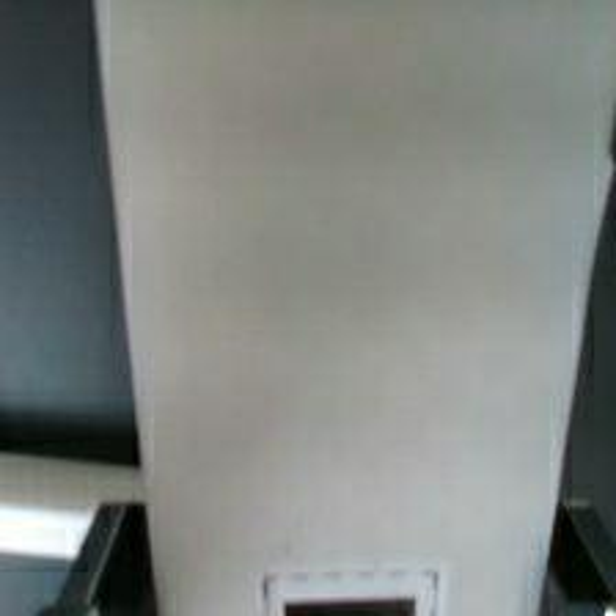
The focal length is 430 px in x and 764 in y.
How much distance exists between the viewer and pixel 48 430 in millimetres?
288

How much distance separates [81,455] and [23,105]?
12.9cm

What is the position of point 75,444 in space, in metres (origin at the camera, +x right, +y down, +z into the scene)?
(-0.158, 0.053, 0.291)

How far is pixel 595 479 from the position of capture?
0.31m

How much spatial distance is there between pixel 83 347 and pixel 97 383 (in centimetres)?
1.5

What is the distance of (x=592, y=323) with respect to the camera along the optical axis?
0.28 m

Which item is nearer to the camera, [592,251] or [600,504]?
[592,251]

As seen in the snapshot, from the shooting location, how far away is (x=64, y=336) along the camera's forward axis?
0.27m

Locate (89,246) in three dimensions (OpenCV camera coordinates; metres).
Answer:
(-0.133, -0.019, 0.259)

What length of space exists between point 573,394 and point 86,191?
0.31m

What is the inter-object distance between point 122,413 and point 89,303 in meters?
0.05

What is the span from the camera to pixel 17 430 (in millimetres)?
288

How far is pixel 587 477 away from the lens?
1.002 ft

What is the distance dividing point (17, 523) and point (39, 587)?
3.9 centimetres

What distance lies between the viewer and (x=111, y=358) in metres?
0.28

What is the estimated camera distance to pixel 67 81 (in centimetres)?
23.9

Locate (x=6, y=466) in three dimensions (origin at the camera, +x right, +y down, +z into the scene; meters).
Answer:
(-0.202, 0.061, 0.288)

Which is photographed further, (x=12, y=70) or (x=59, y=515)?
(x=59, y=515)

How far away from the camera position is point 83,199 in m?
0.25

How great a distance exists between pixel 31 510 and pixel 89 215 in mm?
120
